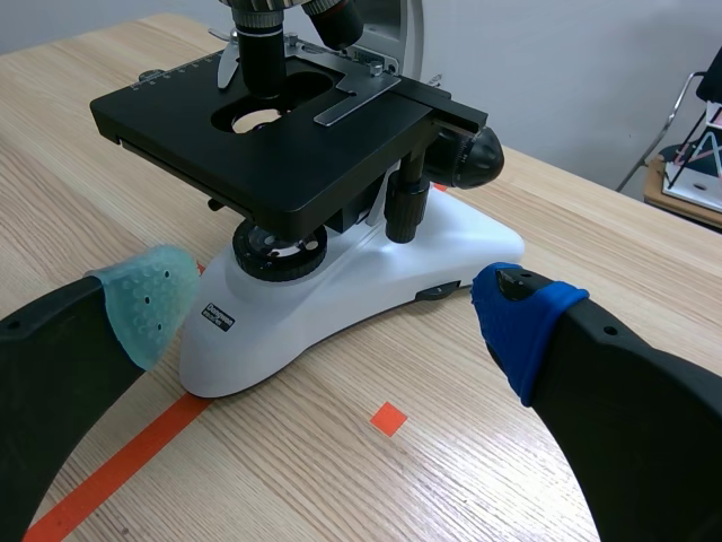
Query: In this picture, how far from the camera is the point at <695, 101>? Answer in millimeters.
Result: Its depth is about 1148 millimeters.
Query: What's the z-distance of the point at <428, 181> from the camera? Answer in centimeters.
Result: 28.4 centimeters.
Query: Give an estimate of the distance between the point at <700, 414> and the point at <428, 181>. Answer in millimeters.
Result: The distance is about 235 millimeters.
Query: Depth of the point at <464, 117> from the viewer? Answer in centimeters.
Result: 23.1 centimeters.
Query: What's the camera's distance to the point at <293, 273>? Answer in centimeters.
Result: The depth is 29.0 centimeters.
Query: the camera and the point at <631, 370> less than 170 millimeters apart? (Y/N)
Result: Y
